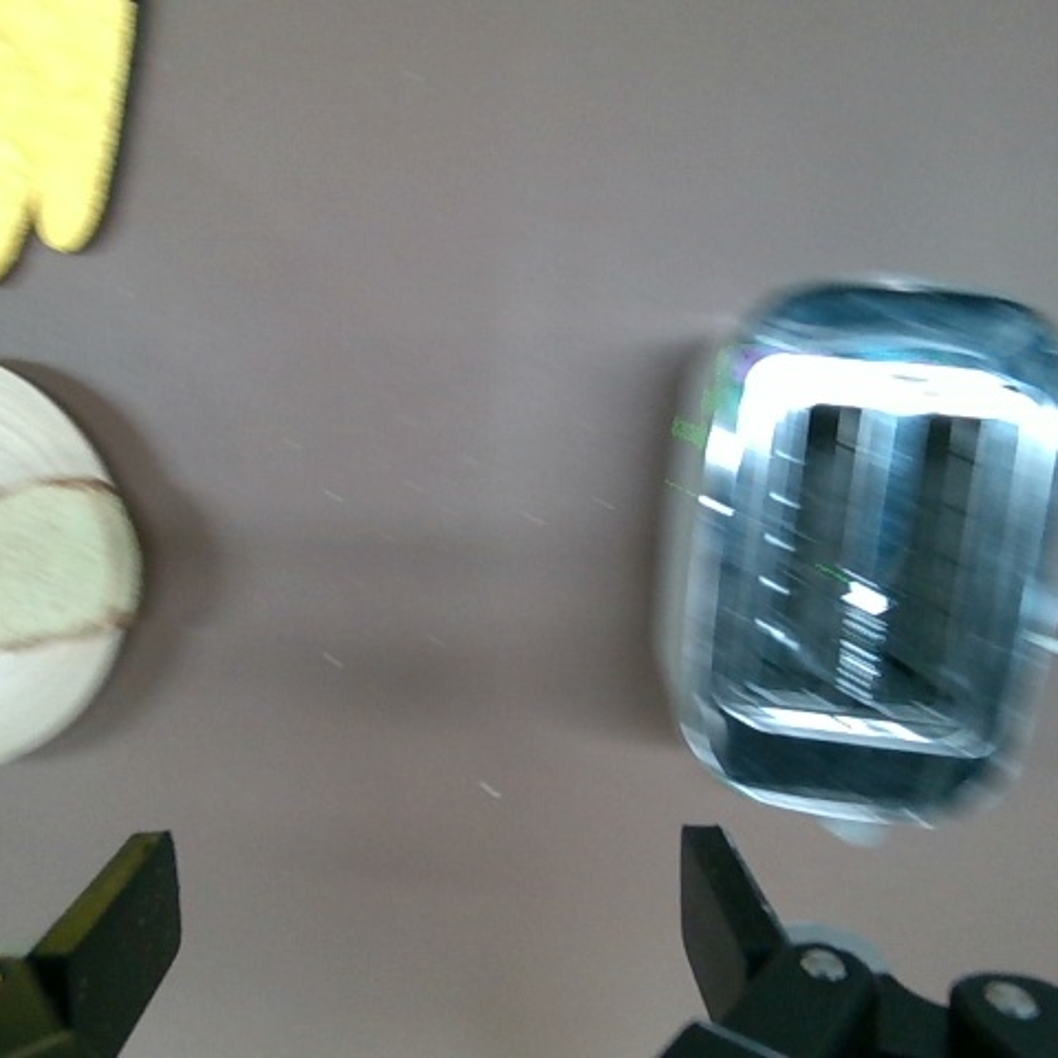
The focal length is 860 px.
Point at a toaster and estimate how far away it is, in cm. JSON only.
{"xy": [878, 563], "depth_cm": 38.9}
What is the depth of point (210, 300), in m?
0.59
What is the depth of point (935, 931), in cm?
57.7
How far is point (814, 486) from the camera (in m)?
0.44
